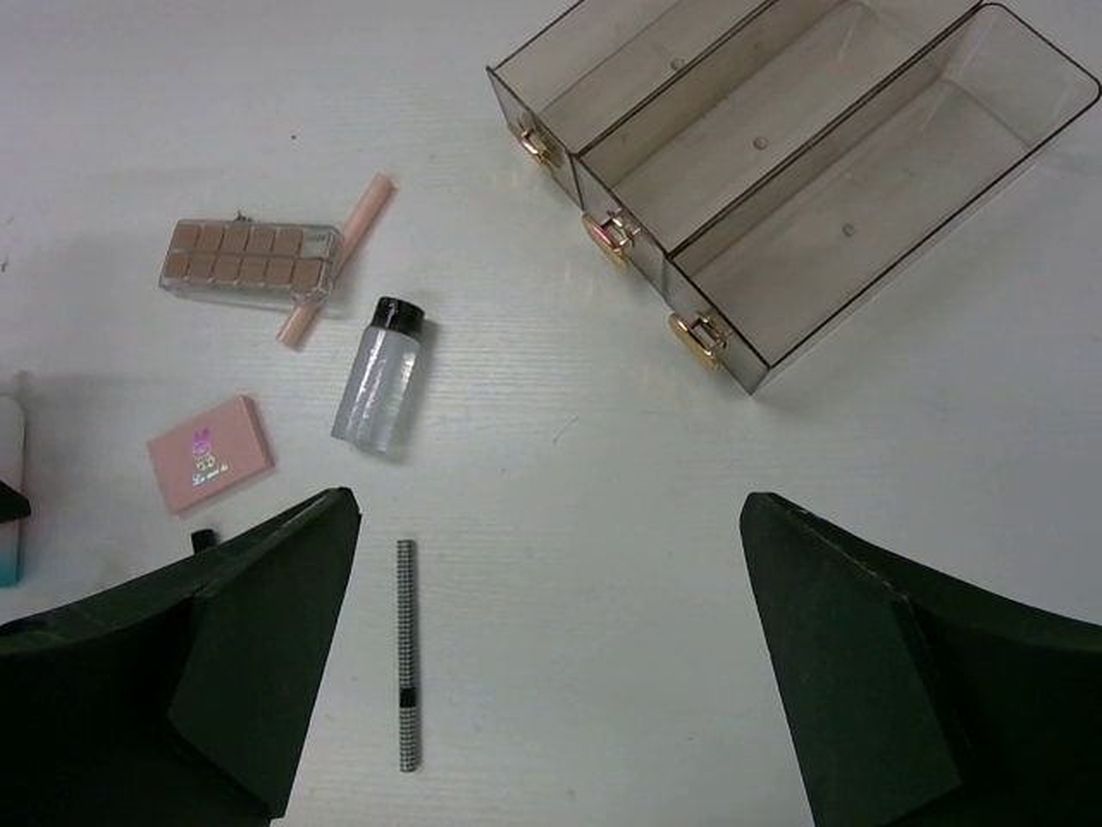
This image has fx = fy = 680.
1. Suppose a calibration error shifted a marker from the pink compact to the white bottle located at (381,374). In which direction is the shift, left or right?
right
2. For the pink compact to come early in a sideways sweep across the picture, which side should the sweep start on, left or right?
left
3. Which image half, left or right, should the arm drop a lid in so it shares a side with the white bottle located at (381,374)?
left
